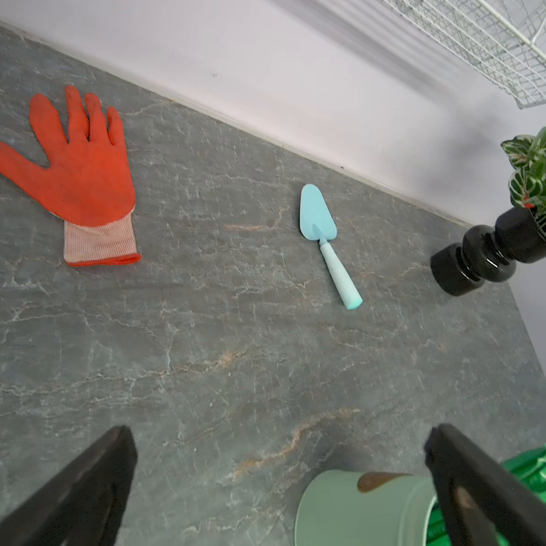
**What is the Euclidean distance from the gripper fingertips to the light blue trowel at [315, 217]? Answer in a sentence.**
The straight-line distance between the gripper tips and the light blue trowel is 42.3 centimeters.

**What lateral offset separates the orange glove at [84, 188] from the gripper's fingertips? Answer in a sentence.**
Relative to the jaws, the side-to-side position of the orange glove is 21.4 centimeters to the left.

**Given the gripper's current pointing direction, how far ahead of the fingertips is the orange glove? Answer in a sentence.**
The gripper's remaining advance to be level with the orange glove is 28.4 centimeters.

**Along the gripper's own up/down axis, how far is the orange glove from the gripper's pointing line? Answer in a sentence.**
To line the gripper up with the orange glove in its own frame, it must move 0.8 centimeters up.

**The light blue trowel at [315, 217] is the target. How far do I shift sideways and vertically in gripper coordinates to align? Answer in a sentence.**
To line the gripper up with the light blue trowel at [315, 217] in its own frame, it should move 6.5 centimeters to the right and 6.5 centimeters down.

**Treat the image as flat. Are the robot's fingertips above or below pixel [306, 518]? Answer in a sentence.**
The robot's fingertips appear above pixel [306, 518] in the image.

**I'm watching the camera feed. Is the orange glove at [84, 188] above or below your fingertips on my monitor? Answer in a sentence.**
The orange glove at [84, 188] appears above the fingertips in the photo.

